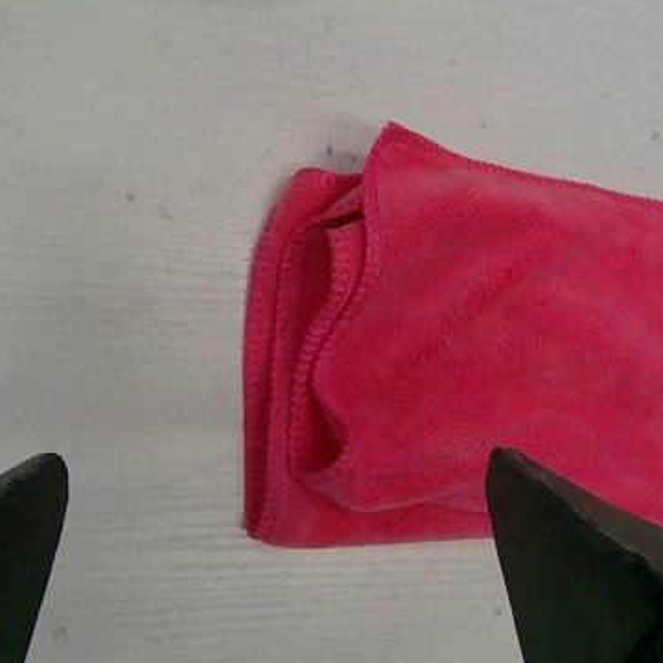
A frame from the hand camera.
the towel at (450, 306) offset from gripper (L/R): Right: 0.062 m.
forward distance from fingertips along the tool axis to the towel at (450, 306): 0.119 m.
